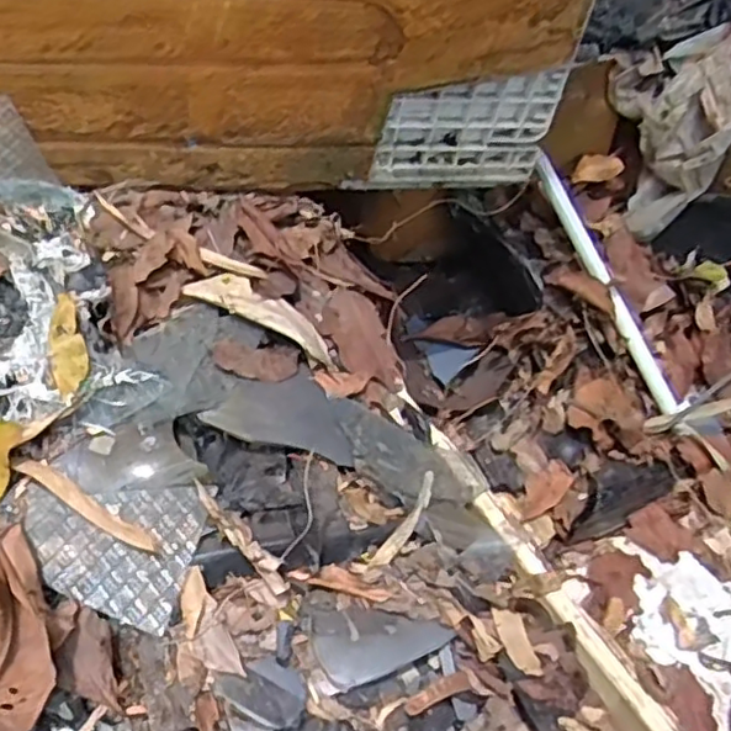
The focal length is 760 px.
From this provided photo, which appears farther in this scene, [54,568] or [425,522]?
[425,522]

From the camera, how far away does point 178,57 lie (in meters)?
0.742

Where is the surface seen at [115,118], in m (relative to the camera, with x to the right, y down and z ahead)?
(-0.257, -0.253, 0.766)

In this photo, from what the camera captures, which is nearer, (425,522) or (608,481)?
(425,522)

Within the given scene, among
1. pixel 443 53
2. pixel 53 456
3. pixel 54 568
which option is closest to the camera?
pixel 54 568

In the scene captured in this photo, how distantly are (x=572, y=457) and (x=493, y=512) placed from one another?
1.684 ft

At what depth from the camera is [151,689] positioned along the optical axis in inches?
22.89

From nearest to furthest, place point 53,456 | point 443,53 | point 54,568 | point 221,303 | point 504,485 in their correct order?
point 54,568 → point 53,456 → point 221,303 → point 443,53 → point 504,485

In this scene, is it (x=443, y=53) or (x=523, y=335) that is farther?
(x=523, y=335)

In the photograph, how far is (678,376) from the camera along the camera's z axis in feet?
4.040

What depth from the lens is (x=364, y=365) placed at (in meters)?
0.774

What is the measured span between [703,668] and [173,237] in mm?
896

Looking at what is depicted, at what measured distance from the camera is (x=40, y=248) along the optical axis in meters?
0.701

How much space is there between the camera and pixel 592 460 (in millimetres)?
1164

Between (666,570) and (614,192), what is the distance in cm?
61.7

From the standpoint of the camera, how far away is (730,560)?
1155mm

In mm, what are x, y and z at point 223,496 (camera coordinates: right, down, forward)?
(-122, 112, 642)

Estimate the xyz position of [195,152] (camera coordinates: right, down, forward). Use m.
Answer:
(-0.186, -0.232, 0.820)

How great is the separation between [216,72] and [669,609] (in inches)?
36.43

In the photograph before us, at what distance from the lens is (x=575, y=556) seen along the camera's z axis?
1.135 meters

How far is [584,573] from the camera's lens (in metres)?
1.126

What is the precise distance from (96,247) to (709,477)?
0.925 metres

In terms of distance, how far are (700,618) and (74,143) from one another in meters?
1.018
